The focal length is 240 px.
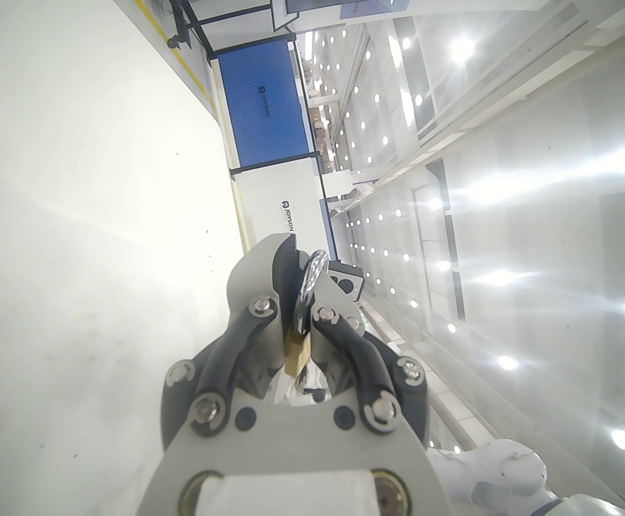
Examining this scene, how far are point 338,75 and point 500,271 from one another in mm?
6738

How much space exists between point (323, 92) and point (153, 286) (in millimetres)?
8532

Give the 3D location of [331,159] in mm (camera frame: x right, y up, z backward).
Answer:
(932, 3280, -7805)

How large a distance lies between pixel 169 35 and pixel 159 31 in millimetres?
213

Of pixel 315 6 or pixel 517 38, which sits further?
pixel 517 38

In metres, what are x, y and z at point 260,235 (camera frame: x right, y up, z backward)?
(-0.569, 0.289, -3.135)

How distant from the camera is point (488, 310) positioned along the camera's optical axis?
4259mm

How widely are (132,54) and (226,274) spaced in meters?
0.371

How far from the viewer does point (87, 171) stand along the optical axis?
189mm

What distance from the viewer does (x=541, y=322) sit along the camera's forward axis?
3.333 m

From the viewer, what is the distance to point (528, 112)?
9.925 ft

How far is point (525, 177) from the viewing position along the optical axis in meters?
3.246

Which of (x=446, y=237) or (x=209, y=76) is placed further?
(x=446, y=237)

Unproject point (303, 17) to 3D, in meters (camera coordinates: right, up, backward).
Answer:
(0.003, 2.645, -2.414)

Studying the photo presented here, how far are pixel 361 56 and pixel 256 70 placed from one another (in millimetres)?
4742

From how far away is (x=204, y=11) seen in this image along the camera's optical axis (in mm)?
2196

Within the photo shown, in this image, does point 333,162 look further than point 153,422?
Yes

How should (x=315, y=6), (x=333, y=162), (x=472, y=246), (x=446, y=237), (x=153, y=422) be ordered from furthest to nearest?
1. (x=333, y=162)
2. (x=446, y=237)
3. (x=472, y=246)
4. (x=315, y=6)
5. (x=153, y=422)

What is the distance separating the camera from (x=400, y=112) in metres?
5.452

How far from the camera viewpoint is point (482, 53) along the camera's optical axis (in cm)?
339.3

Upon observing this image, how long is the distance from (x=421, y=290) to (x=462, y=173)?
10.144ft

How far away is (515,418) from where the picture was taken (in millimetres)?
3922

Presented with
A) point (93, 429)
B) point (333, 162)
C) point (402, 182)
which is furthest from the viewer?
point (333, 162)
